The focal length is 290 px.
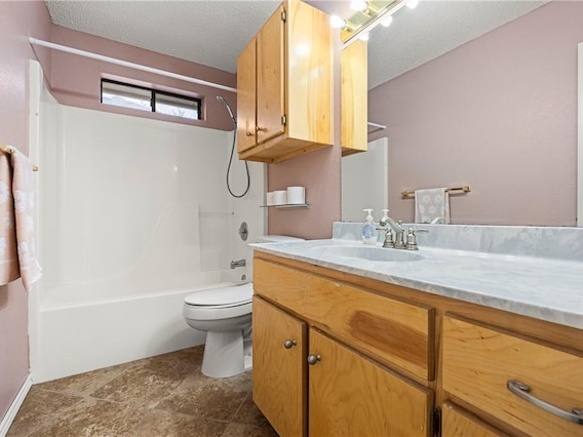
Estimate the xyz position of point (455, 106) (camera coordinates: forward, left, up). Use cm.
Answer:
(114, -65, 44)

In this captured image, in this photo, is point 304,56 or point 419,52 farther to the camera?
point 304,56

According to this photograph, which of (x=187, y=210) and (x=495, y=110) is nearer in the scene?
(x=495, y=110)

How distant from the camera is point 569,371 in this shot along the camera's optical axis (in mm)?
407

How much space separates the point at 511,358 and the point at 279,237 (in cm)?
153

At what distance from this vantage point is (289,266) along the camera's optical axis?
3.51ft

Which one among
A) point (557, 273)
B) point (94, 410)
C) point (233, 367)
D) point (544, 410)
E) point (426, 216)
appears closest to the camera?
point (544, 410)

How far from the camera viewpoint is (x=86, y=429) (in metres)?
1.32

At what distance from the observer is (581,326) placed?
1.29 feet

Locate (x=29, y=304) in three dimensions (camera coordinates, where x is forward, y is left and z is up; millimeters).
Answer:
(1656, 1482, -484)

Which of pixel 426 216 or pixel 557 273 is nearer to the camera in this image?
pixel 557 273

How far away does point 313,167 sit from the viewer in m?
1.72

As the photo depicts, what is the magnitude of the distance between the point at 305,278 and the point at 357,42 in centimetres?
134

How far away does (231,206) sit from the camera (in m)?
2.72

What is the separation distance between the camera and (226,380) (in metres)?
1.72

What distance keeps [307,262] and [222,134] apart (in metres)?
2.10

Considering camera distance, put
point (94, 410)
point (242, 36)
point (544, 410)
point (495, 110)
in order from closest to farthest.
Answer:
point (544, 410)
point (495, 110)
point (94, 410)
point (242, 36)

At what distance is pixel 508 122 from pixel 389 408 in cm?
96

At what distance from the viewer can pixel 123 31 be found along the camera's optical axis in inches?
88.8

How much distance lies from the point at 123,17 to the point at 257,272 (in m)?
2.15

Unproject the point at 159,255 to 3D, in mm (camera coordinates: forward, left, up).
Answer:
(2409, 1087, -308)

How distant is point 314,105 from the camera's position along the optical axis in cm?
155

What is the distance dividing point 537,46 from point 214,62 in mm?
2471
